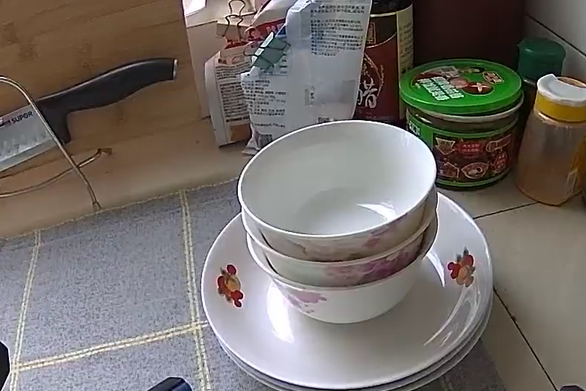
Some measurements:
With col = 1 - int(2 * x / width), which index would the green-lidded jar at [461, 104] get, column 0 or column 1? column 0
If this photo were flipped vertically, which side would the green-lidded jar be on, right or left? right
